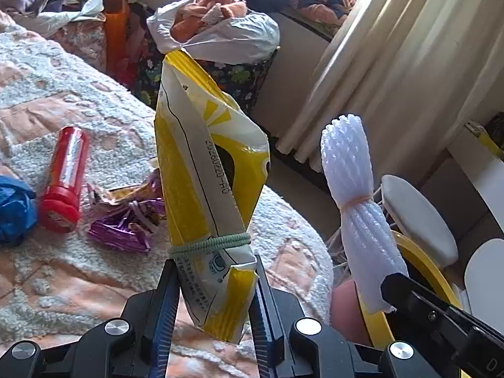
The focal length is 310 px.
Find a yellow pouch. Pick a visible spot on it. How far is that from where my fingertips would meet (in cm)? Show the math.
Where the fingertips would meet: at (207, 277), depth ≈ 13.1 cm
Yellow pouch: at (209, 188), depth ≈ 11.3 cm
Ahead = object depth - fingertip depth = 11.3 - 13.1 = -1.8 cm
Right of the fingertips ≈ 0.1 cm
Down from the fingertips ≈ -3.8 cm
Straight-line distance = √(ahead² + right² + down²) = √((-1.8)² + 0.1² + (-3.8)²) = 4.2 cm
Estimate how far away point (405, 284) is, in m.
0.150
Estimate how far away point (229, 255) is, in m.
0.106
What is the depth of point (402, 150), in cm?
114.1
